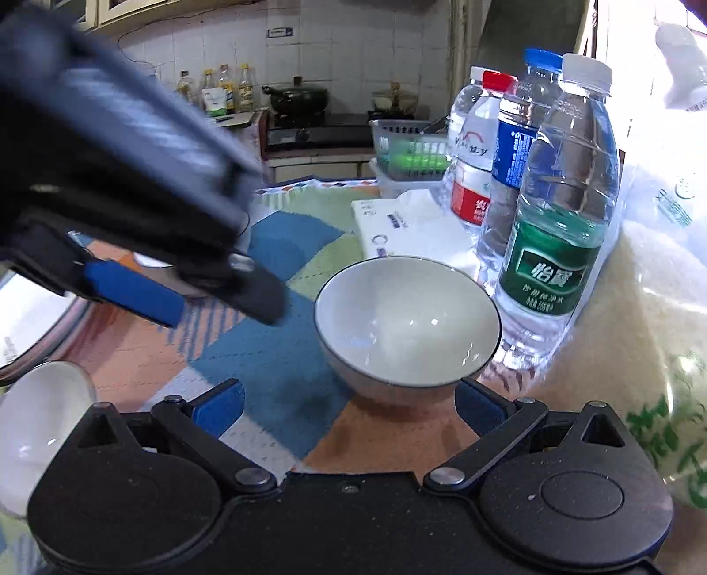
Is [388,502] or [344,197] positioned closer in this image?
[388,502]

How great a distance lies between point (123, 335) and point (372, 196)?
1.239 feet

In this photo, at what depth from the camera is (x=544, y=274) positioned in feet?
0.555

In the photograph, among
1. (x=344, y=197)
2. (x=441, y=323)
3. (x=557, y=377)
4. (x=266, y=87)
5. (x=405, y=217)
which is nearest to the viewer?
(x=557, y=377)

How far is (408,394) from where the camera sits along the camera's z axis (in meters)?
0.159

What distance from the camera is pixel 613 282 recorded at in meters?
0.124

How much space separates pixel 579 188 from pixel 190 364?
28.9cm

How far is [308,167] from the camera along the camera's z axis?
3.784 ft

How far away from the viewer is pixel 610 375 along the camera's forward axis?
11.0cm

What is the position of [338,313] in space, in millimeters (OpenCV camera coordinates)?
(-6, 4, 210)

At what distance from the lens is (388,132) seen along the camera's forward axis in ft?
1.210

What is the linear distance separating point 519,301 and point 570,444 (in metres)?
0.146

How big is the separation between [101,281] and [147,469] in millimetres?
93

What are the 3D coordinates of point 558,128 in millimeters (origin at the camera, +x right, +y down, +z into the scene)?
(116, -99, 135)

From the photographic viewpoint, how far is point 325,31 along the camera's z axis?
1109 mm

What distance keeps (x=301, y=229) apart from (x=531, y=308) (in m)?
0.285

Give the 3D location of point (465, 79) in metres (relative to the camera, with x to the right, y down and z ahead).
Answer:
(0.380, -0.742, 0.839)

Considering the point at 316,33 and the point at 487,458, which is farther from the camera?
the point at 316,33

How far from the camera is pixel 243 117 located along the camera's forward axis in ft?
3.541

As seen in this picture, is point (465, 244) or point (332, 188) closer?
point (465, 244)

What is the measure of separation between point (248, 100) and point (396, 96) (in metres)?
0.658

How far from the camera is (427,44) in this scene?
3.848ft

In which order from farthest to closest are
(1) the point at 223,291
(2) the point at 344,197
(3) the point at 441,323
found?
1. (2) the point at 344,197
2. (3) the point at 441,323
3. (1) the point at 223,291
